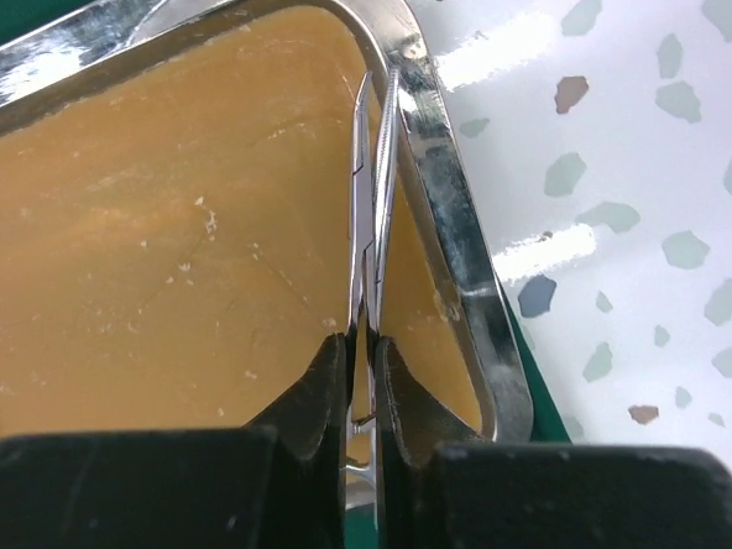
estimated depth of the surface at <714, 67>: 13.9 centimeters.
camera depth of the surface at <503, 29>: 13.7 centimeters.
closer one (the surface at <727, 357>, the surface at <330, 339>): The surface at <330, 339>.
